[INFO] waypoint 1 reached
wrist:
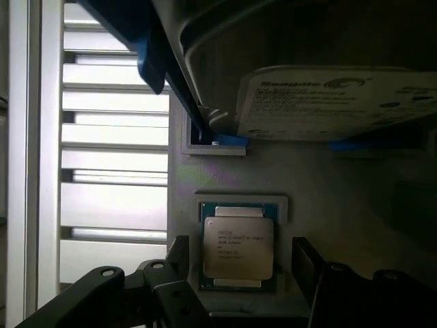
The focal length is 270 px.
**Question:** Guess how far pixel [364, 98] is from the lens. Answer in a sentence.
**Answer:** The depth is 6.9 centimeters.

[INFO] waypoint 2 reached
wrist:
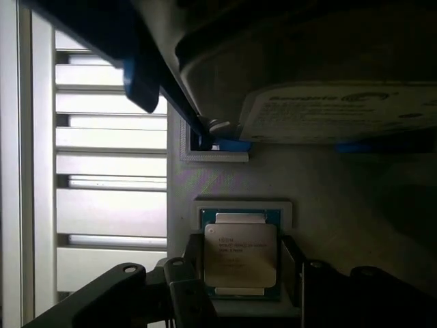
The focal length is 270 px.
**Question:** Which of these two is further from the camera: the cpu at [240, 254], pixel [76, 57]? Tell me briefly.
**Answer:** Pixel [76, 57], I'd say.

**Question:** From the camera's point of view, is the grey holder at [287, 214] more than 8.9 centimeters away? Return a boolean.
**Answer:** true

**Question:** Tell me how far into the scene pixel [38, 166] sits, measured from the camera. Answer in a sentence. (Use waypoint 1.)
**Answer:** It's 18.7 centimeters away.

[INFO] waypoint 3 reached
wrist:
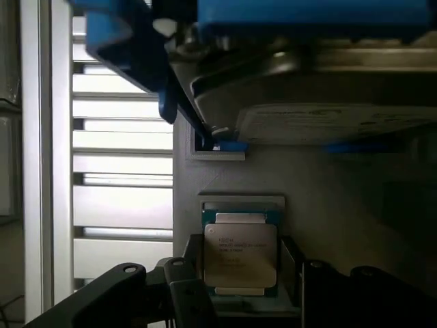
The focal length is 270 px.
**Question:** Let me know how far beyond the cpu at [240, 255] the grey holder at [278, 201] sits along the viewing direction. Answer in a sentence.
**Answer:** That's about 3.2 centimeters.

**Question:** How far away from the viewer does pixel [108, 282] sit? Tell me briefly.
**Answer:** Around 8.8 centimeters.

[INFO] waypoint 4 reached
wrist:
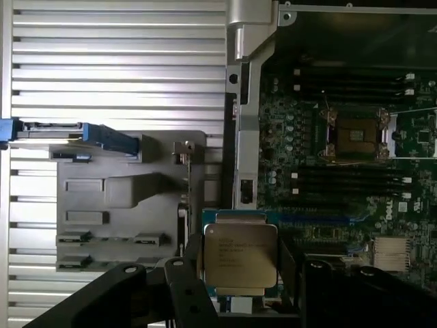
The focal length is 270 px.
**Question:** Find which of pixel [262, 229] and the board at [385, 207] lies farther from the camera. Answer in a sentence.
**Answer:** I'd go with the board at [385, 207].

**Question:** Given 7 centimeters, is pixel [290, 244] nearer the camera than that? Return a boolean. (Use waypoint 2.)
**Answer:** false

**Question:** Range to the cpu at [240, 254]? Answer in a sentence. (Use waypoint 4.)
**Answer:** It's about 14.0 centimeters away.

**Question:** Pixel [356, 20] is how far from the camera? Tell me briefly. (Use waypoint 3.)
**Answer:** Looks like 3.2 centimeters.

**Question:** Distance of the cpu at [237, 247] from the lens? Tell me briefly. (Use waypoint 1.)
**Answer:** About 16.1 centimeters.

